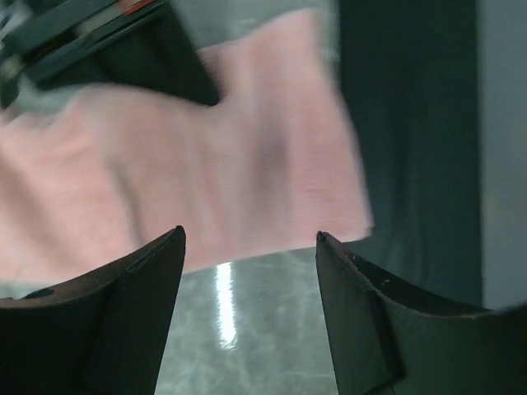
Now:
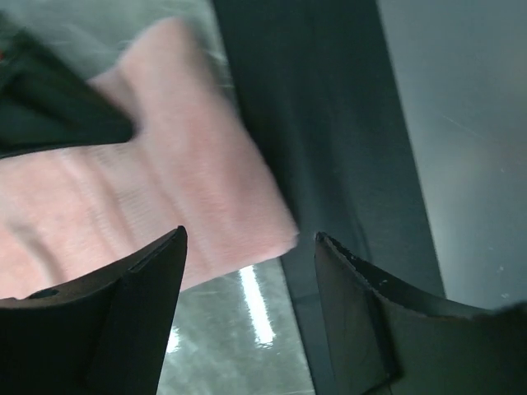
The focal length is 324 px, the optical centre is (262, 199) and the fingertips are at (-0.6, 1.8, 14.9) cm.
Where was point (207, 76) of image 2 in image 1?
[315, 65]
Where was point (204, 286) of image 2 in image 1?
[266, 259]
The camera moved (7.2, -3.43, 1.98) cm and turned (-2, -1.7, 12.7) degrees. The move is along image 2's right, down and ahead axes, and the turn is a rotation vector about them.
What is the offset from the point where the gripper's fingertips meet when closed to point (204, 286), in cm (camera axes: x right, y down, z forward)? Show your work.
Match in image 1: (266, 259)
Lens distortion: small
With the camera's turn undone = (266, 259) rotated by (2, 1.7, -12.7) degrees = (287, 244)
Disparity in x = 287 − 204 = 83 px
Pixels from centre = 287 − 262 = 25 px
Depth = (focal length × move right − pixels from centre × move ahead) ÷ disparity = (324 × 7.2 − 25 × 1.98) ÷ 83 = (2332.8 − 49.5) ÷ 83 = 2283.3 ÷ 83 = 27.5 cm
Right of the camera = (x − centre x) × depth ÷ focal length = (204 − 262) × 27.5 ÷ 324 = -4.9 cm
Down from the camera = (y − centre y) × depth ÷ focal length = (286 − 199) × 27.5 ÷ 324 = 7.4 cm
Offset = (right, down, depth) − fingertips = (-4.9, 7.4, 27.5) − (-0.6, 1.8, 14.9) = (-4.3, 5.6, 12.6) cm
Would the fingertips close on that exact spot? no
